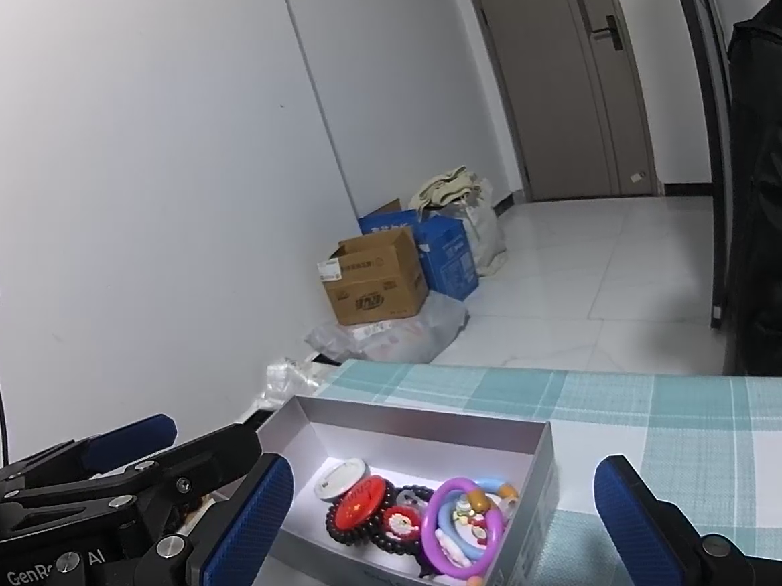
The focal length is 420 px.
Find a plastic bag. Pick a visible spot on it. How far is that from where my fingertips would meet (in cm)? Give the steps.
Where the fingertips would meet: at (448, 458), depth: about 12.9 cm
Plastic bag: at (413, 339), depth: about 111.6 cm
Ahead = object depth - fingertip depth = 111.6 - 12.9 = 98.7 cm
Right of the fingertips: about -8.5 cm
Down from the fingertips: about -4.8 cm
Straight-line distance = sqrt(ahead^2 + right^2 + down^2) = sqrt(98.7^2 + (-8.5)^2 + (-4.8)^2) = 99.2 cm
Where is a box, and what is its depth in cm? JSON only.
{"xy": [372, 279], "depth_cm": 112.4}
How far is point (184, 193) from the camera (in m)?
0.824
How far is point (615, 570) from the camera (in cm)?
16.9
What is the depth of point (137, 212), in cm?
72.5
